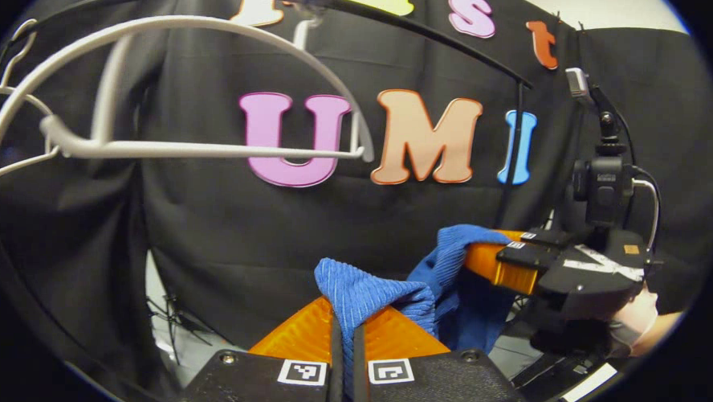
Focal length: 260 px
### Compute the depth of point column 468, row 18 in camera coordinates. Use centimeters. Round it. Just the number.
56

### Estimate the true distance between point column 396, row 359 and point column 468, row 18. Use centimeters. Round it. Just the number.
93

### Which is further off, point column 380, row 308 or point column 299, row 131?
point column 299, row 131

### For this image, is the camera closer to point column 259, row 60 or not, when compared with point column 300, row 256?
yes

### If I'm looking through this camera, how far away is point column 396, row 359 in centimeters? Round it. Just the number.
7

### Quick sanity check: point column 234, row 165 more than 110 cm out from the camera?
no

